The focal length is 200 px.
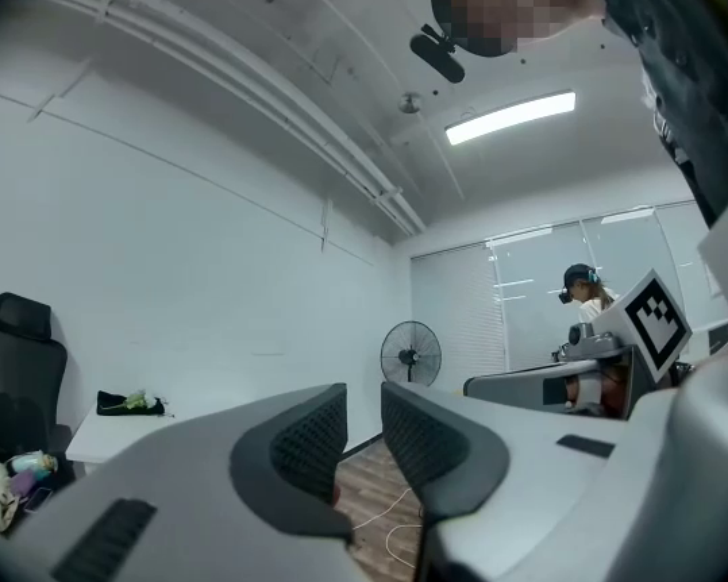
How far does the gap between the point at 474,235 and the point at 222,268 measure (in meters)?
2.584

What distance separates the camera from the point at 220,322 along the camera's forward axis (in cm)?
108.9

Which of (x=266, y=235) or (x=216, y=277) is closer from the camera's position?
(x=216, y=277)

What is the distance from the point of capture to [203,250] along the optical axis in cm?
104.5

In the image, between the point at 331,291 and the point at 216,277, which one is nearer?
the point at 216,277

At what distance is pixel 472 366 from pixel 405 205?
1946 millimetres

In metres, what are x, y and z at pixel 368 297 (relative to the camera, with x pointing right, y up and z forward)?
(0.046, -0.078, 2.320)

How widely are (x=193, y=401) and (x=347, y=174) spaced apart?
210.0 cm

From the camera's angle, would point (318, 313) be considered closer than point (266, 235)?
No

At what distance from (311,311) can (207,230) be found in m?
0.982

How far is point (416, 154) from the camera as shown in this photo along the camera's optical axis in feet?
7.970

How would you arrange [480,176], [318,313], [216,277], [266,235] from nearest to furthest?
[216,277]
[266,235]
[318,313]
[480,176]

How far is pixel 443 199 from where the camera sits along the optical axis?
2629 millimetres

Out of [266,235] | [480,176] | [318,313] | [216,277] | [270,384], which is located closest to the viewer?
[216,277]

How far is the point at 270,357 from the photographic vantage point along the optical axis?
1.316 m

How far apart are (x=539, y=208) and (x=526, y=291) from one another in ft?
3.333

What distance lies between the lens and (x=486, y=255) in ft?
7.041

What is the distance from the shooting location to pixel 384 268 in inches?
106.96

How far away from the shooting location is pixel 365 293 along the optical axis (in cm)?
229.4

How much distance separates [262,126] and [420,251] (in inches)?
90.93

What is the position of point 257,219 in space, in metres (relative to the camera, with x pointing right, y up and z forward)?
(-0.796, 0.532, 1.369)

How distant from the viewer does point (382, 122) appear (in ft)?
6.633

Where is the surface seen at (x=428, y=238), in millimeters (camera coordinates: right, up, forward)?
(880, 713, 2642)
